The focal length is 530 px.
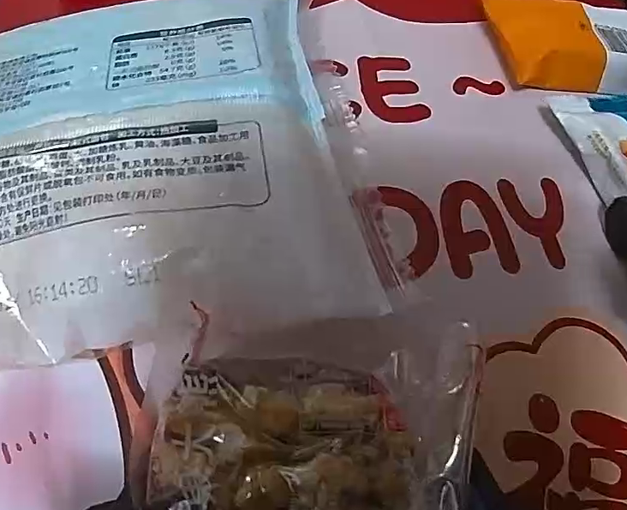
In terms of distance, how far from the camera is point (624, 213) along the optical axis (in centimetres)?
13.8

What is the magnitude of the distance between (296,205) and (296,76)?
4.7 centimetres

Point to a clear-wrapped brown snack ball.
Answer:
(284, 473)

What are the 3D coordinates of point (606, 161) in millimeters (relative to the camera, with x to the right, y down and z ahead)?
(94, -33, 150)

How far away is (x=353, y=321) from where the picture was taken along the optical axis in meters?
0.123

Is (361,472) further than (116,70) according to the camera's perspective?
No

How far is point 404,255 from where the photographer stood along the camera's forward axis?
146 millimetres

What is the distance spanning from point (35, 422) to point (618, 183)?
0.184 m

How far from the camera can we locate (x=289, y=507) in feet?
0.272

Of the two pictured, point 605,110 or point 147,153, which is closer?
point 147,153

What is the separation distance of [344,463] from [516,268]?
8.5cm

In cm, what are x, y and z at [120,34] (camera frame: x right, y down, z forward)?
(-6.0, -7.1, 14.8)

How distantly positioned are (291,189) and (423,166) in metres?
0.054

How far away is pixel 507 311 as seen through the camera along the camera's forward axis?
0.140 meters

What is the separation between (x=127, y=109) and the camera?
128mm

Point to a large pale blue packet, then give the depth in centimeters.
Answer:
(113, 182), 11.8 centimeters

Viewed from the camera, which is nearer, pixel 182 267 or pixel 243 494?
pixel 243 494

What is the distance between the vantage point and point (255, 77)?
13.7cm

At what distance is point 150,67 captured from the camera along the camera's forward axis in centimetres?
13.8
